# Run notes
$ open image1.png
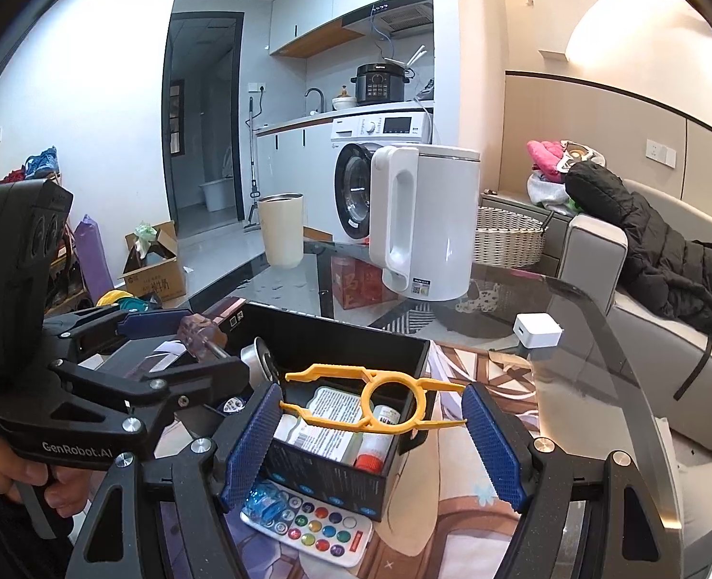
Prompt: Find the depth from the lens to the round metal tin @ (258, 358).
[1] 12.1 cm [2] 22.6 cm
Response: [2] 22.6 cm

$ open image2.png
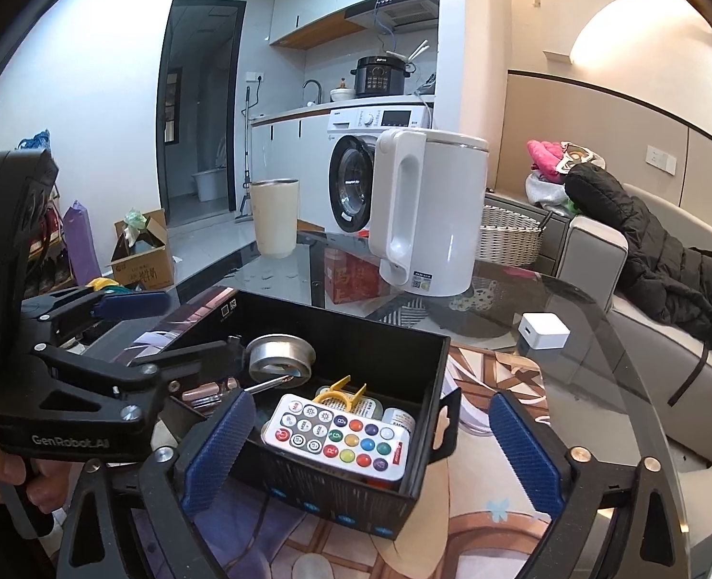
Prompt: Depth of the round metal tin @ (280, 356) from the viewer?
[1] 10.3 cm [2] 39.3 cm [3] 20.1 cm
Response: [3] 20.1 cm

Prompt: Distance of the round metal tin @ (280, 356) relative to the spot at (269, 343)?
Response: 1.3 cm

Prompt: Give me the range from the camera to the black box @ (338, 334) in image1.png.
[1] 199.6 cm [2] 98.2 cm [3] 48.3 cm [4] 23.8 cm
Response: [4] 23.8 cm

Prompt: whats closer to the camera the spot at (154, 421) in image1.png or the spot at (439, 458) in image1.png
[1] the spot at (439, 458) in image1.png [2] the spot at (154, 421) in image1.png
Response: [2] the spot at (154, 421) in image1.png

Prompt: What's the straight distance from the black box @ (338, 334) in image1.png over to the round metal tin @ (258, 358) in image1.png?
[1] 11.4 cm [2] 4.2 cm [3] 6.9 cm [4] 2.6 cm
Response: [3] 6.9 cm

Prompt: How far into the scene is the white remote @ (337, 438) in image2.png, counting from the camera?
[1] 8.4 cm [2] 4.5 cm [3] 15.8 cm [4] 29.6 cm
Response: [3] 15.8 cm

